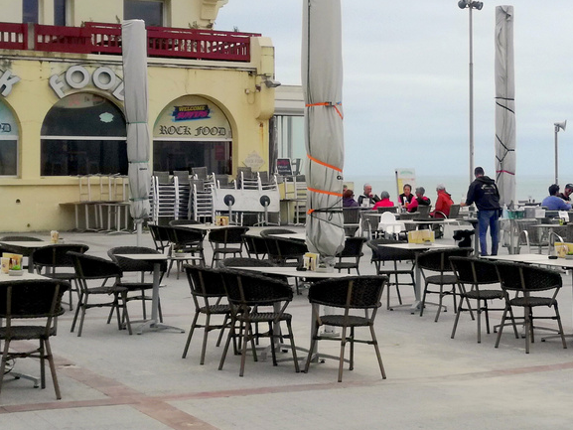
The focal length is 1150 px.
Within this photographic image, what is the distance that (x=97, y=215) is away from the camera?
2807 centimetres

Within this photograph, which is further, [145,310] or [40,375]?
[145,310]

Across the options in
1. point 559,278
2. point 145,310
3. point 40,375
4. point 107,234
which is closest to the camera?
point 40,375

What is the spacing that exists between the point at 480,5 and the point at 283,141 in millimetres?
8134

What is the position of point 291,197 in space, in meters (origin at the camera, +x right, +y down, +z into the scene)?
(0.14, -0.46, 29.05)

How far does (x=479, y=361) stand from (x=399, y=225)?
1119 cm

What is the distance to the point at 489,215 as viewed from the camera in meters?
17.8

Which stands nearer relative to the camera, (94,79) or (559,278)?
(559,278)

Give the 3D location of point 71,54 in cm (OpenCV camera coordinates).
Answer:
(-525, -395, 2841)

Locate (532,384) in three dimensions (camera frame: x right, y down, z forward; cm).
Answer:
(188, 129, 873)

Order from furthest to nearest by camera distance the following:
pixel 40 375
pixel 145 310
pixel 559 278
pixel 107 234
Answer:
pixel 107 234
pixel 145 310
pixel 559 278
pixel 40 375

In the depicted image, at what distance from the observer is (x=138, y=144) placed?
16803 mm

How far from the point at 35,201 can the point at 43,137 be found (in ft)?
5.07

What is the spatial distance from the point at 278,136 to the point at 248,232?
2052 cm

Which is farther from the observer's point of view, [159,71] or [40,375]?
[159,71]

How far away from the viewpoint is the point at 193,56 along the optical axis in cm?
2961

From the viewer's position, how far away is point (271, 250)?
14520mm

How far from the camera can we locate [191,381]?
29.3ft

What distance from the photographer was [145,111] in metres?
16.8

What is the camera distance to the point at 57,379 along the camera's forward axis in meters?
8.22

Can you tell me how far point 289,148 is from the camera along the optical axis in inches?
1512

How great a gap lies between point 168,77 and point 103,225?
4.18m

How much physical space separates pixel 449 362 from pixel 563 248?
2.14m
